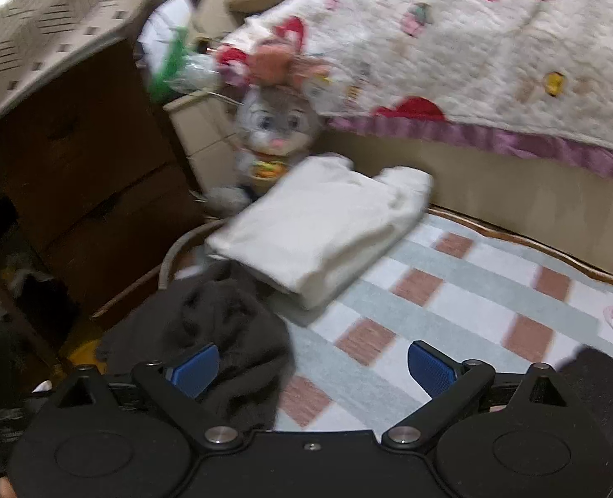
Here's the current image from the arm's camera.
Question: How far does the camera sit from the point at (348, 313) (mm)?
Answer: 484 millimeters

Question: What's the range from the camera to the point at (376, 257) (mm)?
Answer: 576 millimeters

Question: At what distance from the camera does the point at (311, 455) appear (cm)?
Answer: 4.9 centimeters

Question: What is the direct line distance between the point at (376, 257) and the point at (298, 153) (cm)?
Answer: 35.0 centimeters

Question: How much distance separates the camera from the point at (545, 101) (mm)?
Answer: 331 millimeters

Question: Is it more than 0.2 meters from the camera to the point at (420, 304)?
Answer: yep

